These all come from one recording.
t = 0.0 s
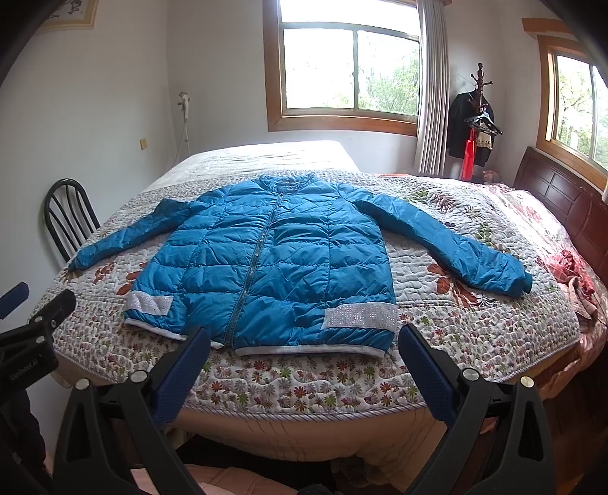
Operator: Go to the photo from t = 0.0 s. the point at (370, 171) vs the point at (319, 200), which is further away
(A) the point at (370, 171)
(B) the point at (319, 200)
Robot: A
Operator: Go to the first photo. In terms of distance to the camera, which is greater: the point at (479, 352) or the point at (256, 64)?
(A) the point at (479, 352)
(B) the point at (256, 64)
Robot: B
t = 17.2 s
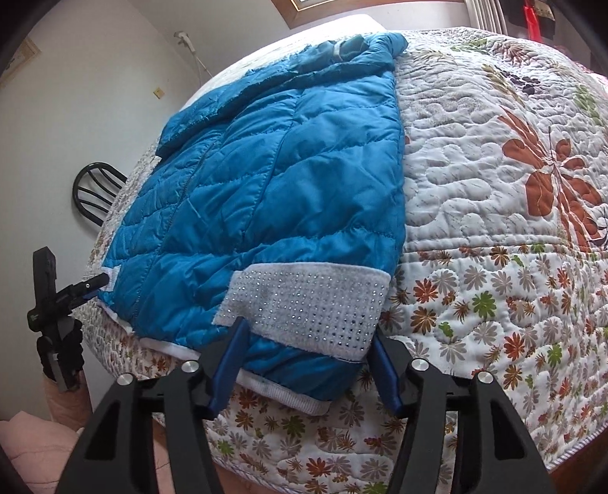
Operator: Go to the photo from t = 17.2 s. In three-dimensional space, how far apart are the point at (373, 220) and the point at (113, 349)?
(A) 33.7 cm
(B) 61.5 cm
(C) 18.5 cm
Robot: A
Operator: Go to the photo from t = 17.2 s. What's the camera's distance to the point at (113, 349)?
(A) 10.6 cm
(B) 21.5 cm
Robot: B
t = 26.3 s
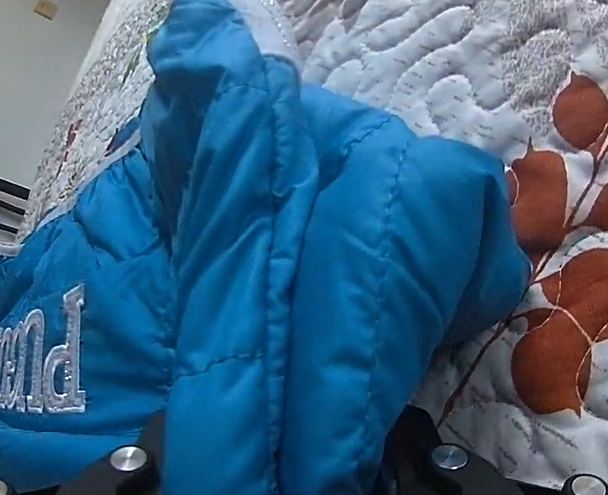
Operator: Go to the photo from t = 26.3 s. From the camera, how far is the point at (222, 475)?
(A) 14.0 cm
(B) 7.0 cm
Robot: B
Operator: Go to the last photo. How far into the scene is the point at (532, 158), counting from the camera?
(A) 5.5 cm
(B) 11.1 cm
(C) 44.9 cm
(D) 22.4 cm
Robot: B
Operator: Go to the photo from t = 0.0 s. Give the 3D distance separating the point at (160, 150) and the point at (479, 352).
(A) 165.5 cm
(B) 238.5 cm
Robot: B
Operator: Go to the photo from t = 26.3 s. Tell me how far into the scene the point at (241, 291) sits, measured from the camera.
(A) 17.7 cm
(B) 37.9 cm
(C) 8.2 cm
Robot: C
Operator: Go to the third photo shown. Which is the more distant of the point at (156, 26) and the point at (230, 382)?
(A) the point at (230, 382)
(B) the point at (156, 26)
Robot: B
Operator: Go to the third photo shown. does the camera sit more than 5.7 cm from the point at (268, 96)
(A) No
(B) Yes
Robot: B
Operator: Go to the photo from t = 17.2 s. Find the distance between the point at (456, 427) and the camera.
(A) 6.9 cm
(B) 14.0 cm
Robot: A
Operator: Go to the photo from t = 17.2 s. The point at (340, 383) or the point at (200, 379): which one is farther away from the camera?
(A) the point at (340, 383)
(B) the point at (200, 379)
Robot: A
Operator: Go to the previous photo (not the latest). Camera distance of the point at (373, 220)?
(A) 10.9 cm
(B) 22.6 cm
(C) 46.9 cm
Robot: A
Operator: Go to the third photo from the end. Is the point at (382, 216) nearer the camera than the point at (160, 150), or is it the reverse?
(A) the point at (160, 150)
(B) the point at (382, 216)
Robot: B
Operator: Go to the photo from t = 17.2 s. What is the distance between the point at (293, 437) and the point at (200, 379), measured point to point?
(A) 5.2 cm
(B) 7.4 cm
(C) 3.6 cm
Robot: B
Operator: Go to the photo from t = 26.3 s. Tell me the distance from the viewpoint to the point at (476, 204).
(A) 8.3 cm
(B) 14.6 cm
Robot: A
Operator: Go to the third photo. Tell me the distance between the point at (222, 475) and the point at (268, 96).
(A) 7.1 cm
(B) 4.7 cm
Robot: A
